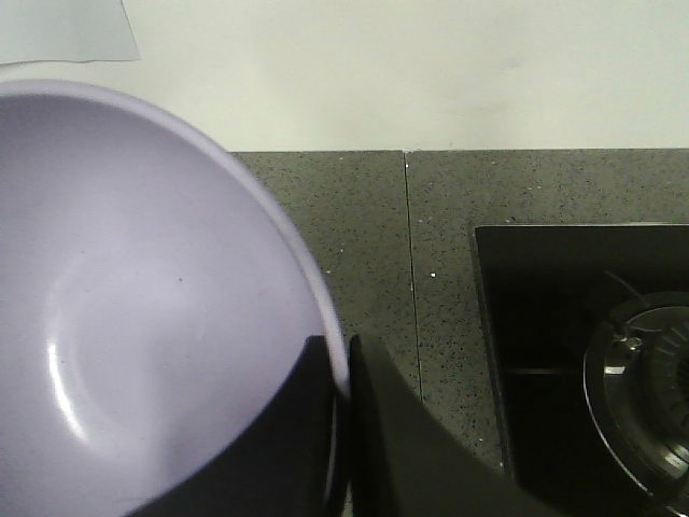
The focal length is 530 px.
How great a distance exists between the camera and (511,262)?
46.4 centimetres

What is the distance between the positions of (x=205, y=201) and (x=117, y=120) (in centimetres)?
2.9

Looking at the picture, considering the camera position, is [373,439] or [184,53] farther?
[184,53]

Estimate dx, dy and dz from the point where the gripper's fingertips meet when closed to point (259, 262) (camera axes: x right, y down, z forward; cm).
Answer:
(-2.3, -2.4, 2.3)

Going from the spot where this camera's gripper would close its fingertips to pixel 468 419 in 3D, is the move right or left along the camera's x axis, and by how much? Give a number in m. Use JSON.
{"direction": "right", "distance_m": 0.090}

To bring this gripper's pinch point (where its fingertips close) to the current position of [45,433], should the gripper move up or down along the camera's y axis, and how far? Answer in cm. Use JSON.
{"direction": "down", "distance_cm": 2.6}

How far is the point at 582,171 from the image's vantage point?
0.529 meters

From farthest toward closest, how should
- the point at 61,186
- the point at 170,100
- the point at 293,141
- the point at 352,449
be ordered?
the point at 293,141 → the point at 170,100 → the point at 61,186 → the point at 352,449

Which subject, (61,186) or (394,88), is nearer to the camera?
(61,186)

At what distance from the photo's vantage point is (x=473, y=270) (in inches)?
18.38

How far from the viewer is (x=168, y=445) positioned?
15.8cm

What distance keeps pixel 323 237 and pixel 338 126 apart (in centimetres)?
11.9

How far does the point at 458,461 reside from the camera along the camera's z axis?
7.1 centimetres

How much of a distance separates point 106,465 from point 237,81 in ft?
1.311

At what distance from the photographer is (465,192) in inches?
20.47

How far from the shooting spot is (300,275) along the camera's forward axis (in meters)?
0.137

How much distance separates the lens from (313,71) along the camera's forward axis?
0.484 meters

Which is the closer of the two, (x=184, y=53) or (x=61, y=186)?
(x=61, y=186)

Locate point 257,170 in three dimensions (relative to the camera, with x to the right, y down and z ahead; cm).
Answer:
(-8.9, -7.1, 54.7)

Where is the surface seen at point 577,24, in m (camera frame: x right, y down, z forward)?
(0.191, -0.177, 0.442)

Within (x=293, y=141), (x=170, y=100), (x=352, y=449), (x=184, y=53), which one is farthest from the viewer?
(x=293, y=141)

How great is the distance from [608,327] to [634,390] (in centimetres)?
5.0

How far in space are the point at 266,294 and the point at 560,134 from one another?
0.471m

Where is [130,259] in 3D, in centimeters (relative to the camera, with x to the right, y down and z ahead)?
(-6.3, 0.5, 15.8)

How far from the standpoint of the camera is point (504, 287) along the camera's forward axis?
450 mm

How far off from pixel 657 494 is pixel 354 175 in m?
0.356

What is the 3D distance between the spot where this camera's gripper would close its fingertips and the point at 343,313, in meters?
0.327
